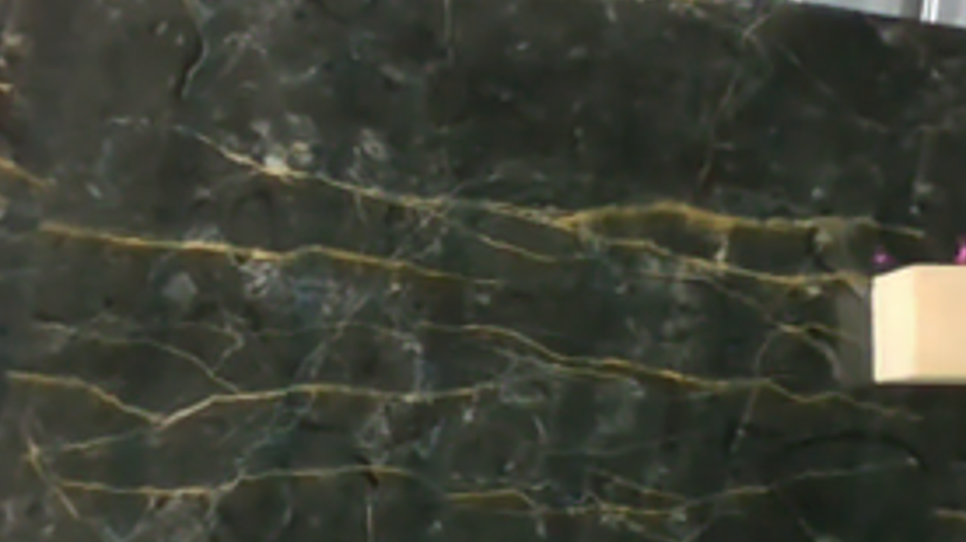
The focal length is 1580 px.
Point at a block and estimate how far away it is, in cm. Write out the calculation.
Location: (943, 305)
Opposite edges: (948, 267), (948, 382)
Size in the image = 382 - 267 = 115 px
Real size: about 3.1 cm
Depth = focal length * real size / size in the image = 1580 * 3.1 / 115 = 42.6 cm
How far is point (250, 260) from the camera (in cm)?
43.3
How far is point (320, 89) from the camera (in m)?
0.439
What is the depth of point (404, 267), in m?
0.436
